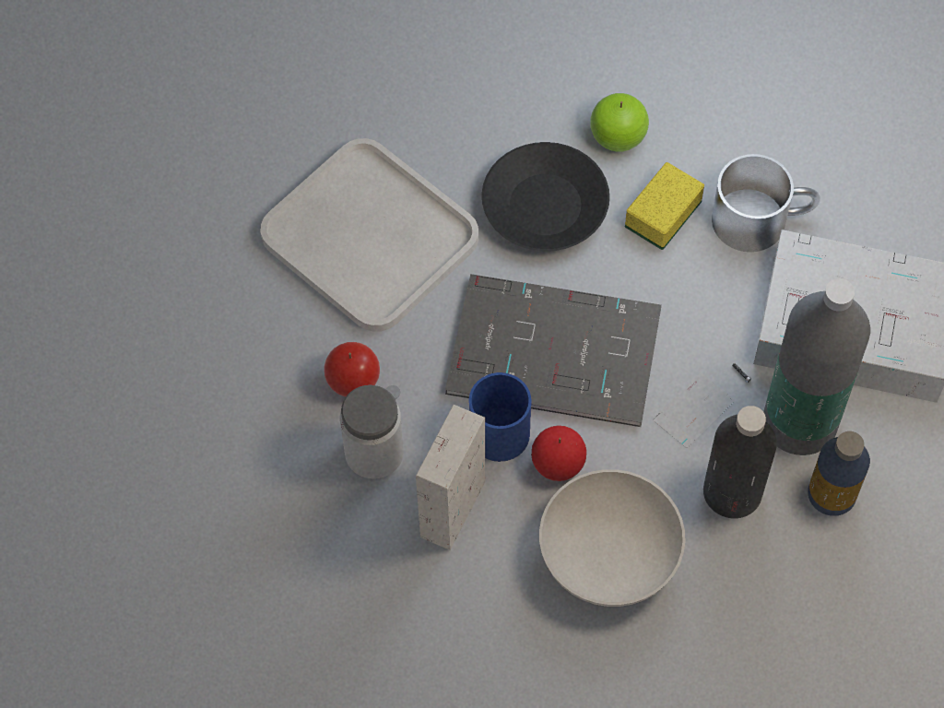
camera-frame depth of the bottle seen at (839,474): 7 feet
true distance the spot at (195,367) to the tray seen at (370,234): 1 foot
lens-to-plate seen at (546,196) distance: 8 feet
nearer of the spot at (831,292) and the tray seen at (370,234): the spot at (831,292)
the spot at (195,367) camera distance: 8 feet
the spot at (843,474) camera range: 7 feet
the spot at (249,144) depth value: 9 feet
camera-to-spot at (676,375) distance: 8 feet
